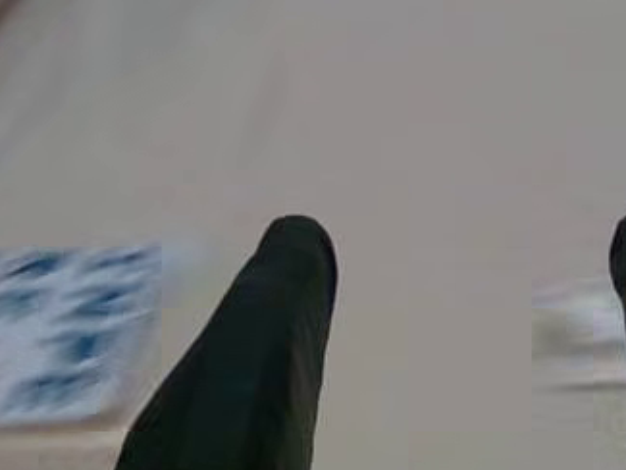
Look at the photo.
Between the point at (255, 110) and the point at (85, 424), the one that lies farther from the camera is the point at (255, 110).
Between the point at (12, 26) and the point at (22, 326), the one that lies farther from the camera is the point at (12, 26).
Between the point at (621, 245) and the point at (613, 139), the one that lies farther from the camera is the point at (613, 139).
